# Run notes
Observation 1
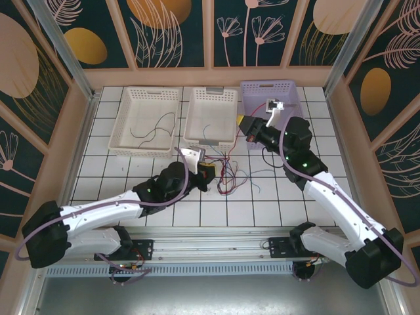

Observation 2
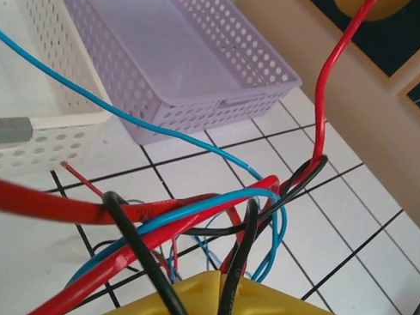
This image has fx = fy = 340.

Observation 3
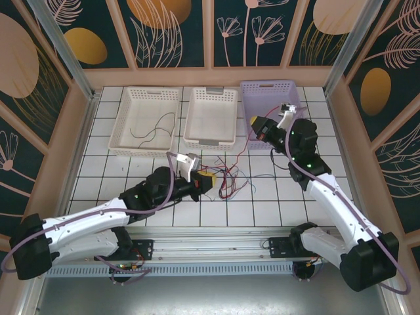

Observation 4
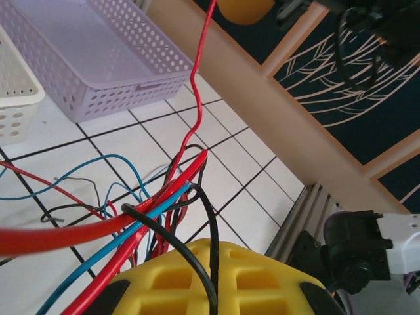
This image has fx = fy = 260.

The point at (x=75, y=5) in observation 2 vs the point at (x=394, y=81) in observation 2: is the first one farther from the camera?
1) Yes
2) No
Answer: 2
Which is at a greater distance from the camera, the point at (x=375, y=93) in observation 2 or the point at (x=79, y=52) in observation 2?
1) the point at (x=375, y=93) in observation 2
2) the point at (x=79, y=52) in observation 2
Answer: 1
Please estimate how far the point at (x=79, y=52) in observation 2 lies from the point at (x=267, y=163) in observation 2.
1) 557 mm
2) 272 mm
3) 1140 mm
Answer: 2
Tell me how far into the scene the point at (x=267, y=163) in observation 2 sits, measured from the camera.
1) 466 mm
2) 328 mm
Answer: 1
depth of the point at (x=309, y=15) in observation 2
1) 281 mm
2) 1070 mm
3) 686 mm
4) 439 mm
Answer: 3
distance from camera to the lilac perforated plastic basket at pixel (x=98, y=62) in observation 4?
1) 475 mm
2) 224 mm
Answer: 1
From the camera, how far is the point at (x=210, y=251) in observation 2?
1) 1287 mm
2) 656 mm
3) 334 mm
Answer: 3
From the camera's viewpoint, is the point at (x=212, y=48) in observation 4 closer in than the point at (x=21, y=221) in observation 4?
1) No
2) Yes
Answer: 1
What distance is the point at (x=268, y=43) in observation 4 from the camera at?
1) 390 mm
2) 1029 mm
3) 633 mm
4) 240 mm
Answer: 3
